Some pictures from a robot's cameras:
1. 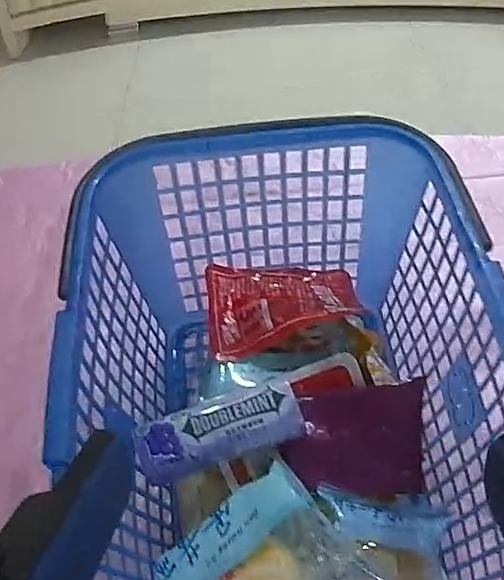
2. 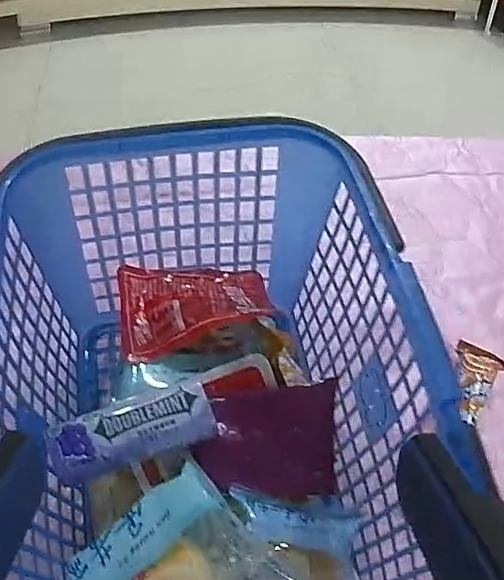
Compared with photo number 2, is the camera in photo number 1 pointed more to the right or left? Left.
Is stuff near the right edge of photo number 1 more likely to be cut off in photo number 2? No.
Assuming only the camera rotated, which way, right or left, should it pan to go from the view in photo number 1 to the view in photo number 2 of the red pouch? Right.
